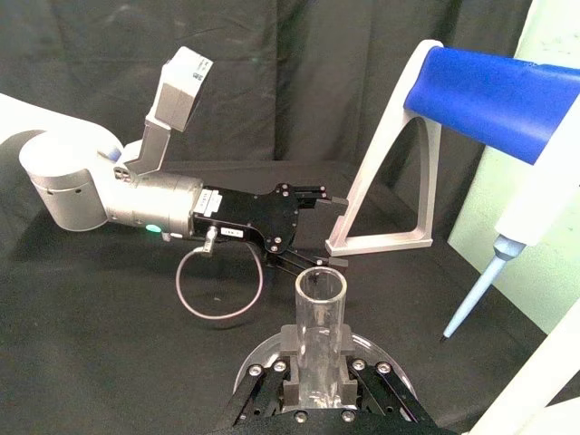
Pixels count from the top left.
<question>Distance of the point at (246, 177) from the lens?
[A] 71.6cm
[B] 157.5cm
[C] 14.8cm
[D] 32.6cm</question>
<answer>A</answer>
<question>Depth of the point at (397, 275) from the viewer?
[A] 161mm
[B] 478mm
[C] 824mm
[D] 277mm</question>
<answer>B</answer>
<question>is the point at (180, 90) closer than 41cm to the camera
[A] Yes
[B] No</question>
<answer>A</answer>
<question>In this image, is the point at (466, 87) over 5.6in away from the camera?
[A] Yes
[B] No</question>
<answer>A</answer>
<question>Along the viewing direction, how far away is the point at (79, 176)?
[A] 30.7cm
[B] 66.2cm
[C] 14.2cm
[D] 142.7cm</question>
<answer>A</answer>
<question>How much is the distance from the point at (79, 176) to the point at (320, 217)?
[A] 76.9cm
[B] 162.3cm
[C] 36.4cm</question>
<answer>C</answer>
